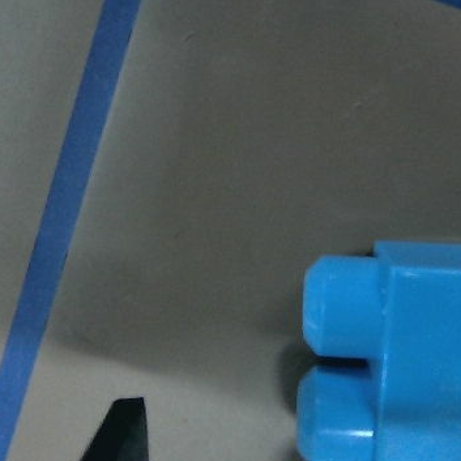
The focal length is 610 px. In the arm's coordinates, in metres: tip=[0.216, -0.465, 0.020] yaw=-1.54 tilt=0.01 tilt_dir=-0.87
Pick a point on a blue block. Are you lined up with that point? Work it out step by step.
Blue block: at (417, 425)
Spot straight below the gripper: (335, 406)
Offset right in the image: about 0.020 m
Offset up in the image: about -0.002 m
Image right, in the arm's axes = (cos(yaw), sin(yaw)) = (cos(-1.54), sin(-1.54)) = (0.031, -1.000)
Image up, in the arm's axes = (-sin(yaw), cos(yaw)) = (1.000, 0.031)
Move = offset right * image right + offset up * image up = 0.020 * (0.031, -1.000) + (-0.002) * (1.000, 0.031) = (-0.001, -0.020) m
New position = tip + move = (0.216, -0.465) + (-0.001, -0.020) = (0.215, -0.485) m
Distance to move = sqrt((-0.001)^2 + (-0.020)^2) = 0.02002 m
Lined up (within 0.02 m)? 0.02002 >= 0.02, so no
